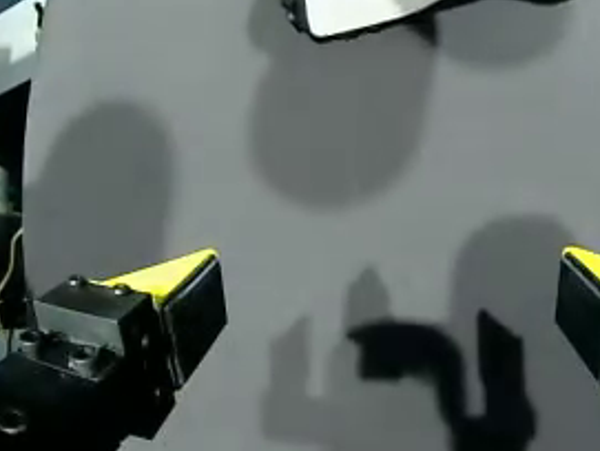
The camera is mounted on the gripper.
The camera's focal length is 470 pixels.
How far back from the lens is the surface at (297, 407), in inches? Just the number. 9.6
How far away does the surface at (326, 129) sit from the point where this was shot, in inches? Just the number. 10.6
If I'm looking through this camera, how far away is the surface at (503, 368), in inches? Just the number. 8.5
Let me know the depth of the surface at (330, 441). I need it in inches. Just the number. 9.2
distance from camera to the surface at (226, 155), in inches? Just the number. 11.3
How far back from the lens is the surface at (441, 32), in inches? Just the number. 10.3
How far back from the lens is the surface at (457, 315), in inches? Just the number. 9.0
